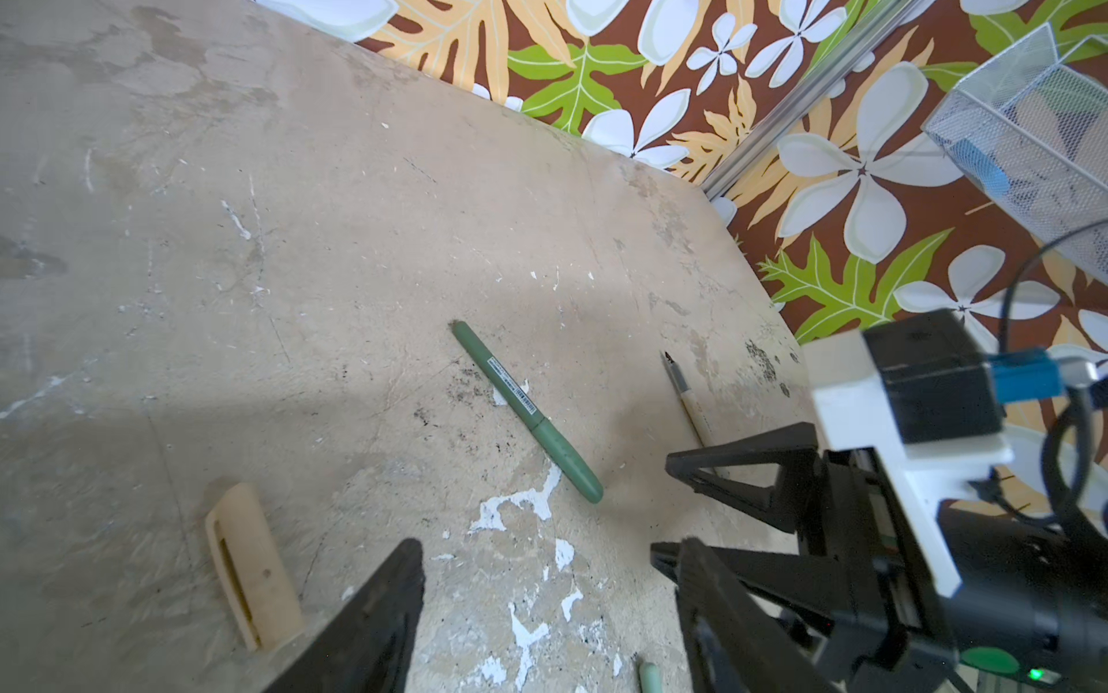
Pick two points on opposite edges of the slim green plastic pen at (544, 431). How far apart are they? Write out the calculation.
Physical size: about 14.1 cm
Opposite edges: (453, 321), (601, 500)
Size in the image = sqrt((601 - 453)^2 + (500 - 321)^2) = 232 px
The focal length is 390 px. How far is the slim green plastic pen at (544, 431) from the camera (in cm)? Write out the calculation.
Distance = focal length * physical size / size in the image = 390 * 14.1 / 232 = 23.7 cm
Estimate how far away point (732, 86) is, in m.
0.59
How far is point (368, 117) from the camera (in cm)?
31.1
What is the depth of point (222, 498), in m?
0.15
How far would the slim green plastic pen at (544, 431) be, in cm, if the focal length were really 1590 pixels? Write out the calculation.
Distance = focal length * physical size / size in the image = 1590 * 14.1 / 232 = 96.6 cm
